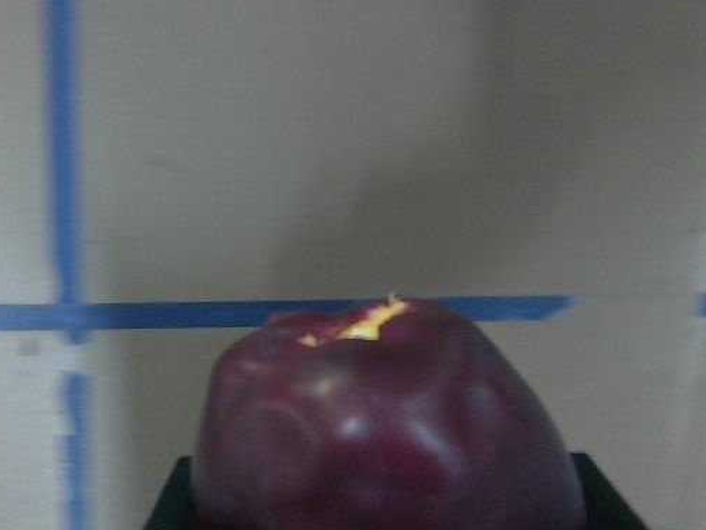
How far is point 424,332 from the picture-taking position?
171 millimetres

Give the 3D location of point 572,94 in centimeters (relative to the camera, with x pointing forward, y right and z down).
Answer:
(23.6, 7.8, -6.1)

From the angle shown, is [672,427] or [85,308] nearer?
[85,308]

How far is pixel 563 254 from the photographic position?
0.821ft

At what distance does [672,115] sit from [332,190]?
127mm

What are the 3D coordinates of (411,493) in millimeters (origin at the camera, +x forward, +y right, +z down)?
(133, 12, 45)

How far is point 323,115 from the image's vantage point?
0.23 m

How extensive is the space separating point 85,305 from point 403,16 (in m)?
0.15

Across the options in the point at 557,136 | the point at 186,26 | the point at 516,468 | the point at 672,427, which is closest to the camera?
the point at 516,468

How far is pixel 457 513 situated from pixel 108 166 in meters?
0.16

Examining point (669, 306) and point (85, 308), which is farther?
point (669, 306)

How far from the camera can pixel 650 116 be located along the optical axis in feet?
0.79

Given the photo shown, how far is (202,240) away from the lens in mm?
236

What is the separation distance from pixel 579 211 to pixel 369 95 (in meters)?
0.09

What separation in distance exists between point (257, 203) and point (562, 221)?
11.3 centimetres

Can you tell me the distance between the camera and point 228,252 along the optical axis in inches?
9.36

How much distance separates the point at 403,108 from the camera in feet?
0.76

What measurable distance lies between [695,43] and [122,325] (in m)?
0.23

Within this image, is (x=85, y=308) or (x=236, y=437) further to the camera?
(x=85, y=308)

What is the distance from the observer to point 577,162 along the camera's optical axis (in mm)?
243

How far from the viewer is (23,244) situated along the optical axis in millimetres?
229

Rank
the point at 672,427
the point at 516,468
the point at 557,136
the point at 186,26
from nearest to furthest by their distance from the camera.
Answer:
1. the point at 516,468
2. the point at 186,26
3. the point at 557,136
4. the point at 672,427

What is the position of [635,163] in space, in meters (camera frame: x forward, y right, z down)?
(0.245, 0.104, -0.037)
